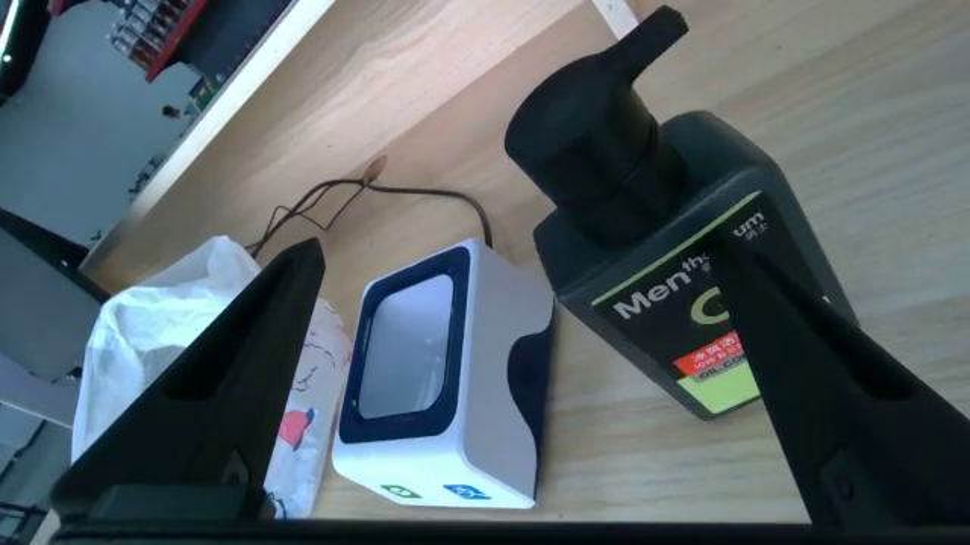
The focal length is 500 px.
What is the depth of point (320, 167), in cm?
63.6
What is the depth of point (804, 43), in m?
0.245
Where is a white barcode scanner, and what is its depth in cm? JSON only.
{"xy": [440, 430], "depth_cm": 19.6}
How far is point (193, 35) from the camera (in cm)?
208.4
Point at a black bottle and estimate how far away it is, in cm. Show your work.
Location: (647, 182)
Opposite edges: (559, 297), (772, 160)
Apparent size = √((772 - 559)² + (297 - 160)²) = 253 px
True size ≈ 5.8 cm
Distance = focal length · true size / apparent size = 500 · 5.8 / 253 = 11.5 cm
